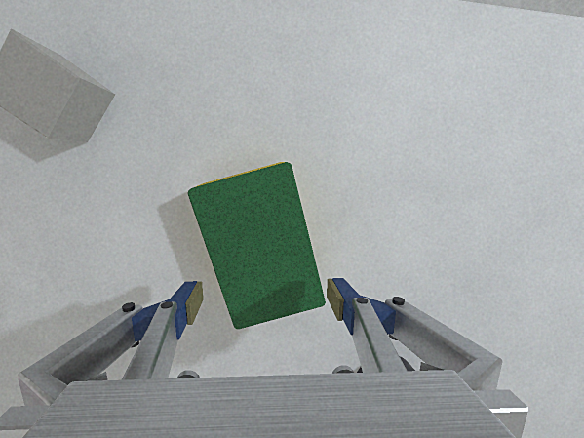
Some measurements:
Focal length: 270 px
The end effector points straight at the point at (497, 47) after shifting 14.8 cm right and 13.4 cm up.
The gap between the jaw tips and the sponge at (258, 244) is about 2.7 cm.
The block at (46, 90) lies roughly 14.5 cm from the fingertips.
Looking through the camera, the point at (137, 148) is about 17.1 cm away.
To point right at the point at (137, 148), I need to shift 8.1 cm left and 7.2 cm up.
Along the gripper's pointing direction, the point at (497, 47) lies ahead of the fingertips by 5.9 cm.
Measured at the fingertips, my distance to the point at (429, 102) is 15.9 cm.
